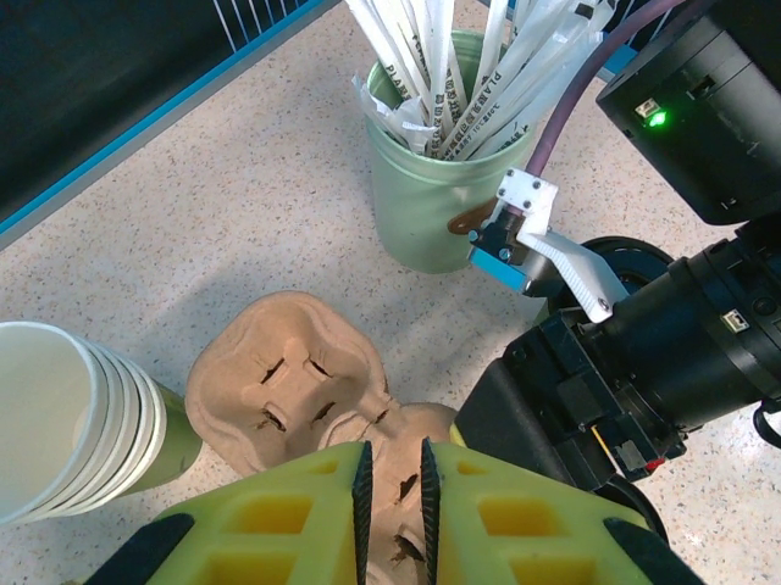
- How far forward until the jaws are level with the top carrier at (293, 384)? Tell me briefly.
- Something like 19 cm.
- Give me the side offset to the top carrier at (293, 384), measured from the fingertips. Tell me briefly.
- 7 cm to the left, roughly.
